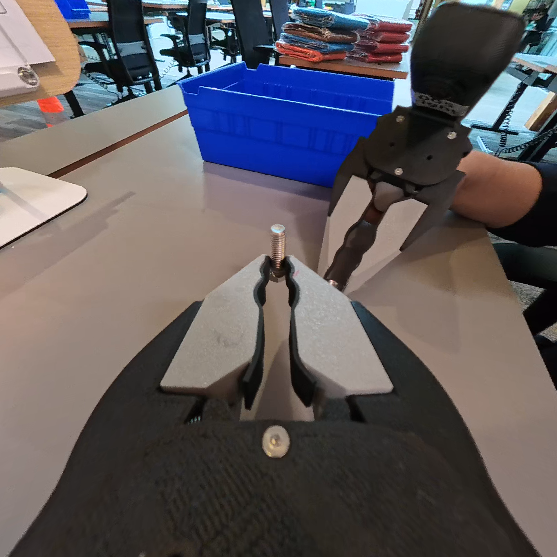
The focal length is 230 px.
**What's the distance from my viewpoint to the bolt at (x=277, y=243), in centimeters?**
13.0 cm

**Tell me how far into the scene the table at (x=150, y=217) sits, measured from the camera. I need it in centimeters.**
28.5 cm

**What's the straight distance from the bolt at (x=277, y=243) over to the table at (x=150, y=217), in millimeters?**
226 mm

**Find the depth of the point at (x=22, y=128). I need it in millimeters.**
2330 mm

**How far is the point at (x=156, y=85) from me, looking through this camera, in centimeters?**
281.9 cm

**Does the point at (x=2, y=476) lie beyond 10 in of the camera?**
Nope

